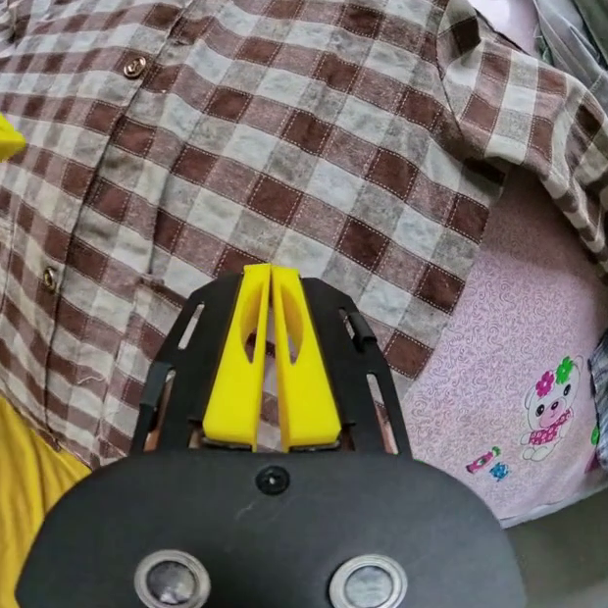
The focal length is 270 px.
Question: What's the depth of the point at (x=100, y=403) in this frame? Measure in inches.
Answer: It's about 7.9in away.

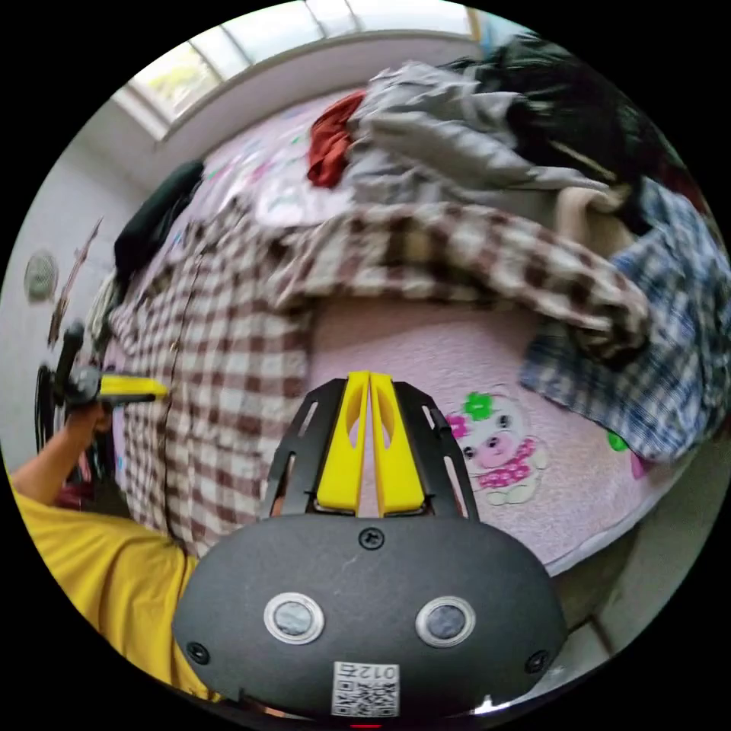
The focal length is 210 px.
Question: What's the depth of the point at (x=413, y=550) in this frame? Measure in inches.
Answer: It's about 1.6in away.

